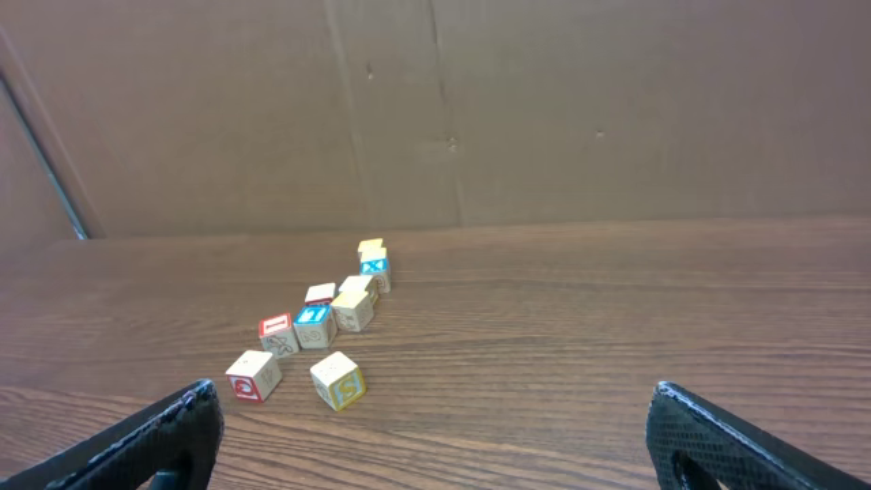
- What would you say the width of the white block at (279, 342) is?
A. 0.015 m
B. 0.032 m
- B.
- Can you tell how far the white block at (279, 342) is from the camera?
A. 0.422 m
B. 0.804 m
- A.
